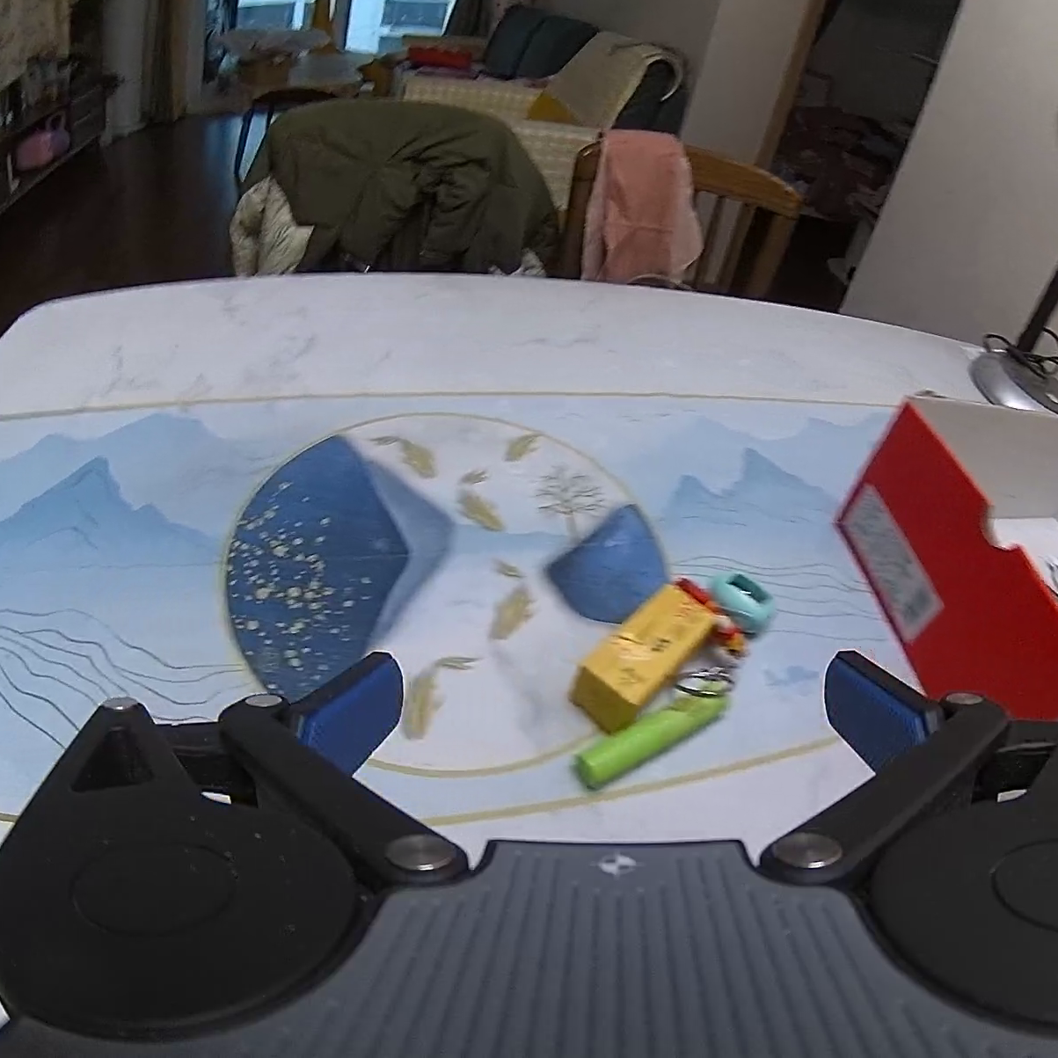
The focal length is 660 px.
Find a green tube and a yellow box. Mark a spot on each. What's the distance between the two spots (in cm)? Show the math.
Green tube: pixel (688, 714), depth ≈ 29.9 cm
Yellow box: pixel (614, 682), depth ≈ 28.3 cm
Gap across the image ≈ 4.0 cm
Depth gap = 29.9 − 28.3 = 1.6 cm
Straight-line distance = √(gap across the image² + depth gap²) = √(4.0² + 1.6²) = 4.3 cm
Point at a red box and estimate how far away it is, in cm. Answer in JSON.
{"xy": [966, 496], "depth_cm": 33.0}
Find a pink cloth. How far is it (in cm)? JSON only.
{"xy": [644, 226], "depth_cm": 113.7}
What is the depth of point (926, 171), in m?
1.059
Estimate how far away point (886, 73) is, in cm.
351.5
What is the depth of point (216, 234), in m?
2.116
